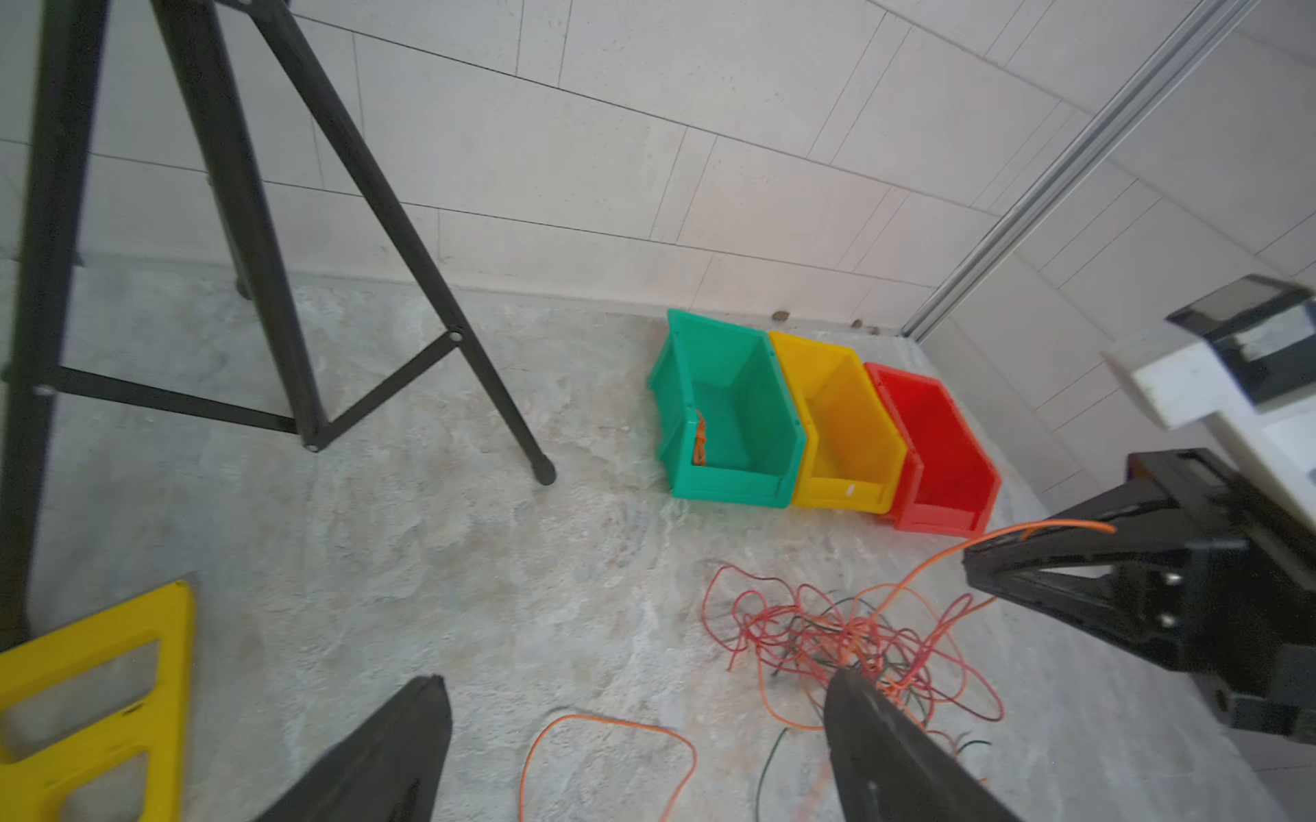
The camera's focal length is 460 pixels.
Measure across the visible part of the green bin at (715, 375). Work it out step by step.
Actual size ~ 18.4 cm
Edge pixels: (718, 501), (735, 325)
Size in the image = sqrt((735 - 718)**2 + (501 - 325)**2) = 177 px
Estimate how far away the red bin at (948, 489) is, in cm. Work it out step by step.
Actual size ~ 18.3 cm
Edge pixels: (926, 377), (948, 534)
Size in the image = sqrt((948 - 926)**2 + (534 - 377)**2) = 159 px
Distance from the camera = focal length * actual size / size in the image = 460 * 18.3 / 159 = 52.9 cm
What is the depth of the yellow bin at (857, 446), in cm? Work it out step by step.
Actual size ~ 18.7 cm
Edge pixels: (832, 345), (855, 509)
Size in the image = sqrt((855 - 832)**2 + (509 - 345)**2) = 166 px
Distance from the camera = focal length * actual size / size in the image = 460 * 18.7 / 166 = 51.8 cm
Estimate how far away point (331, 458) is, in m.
0.349
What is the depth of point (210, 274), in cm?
40.3
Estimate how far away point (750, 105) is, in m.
0.467
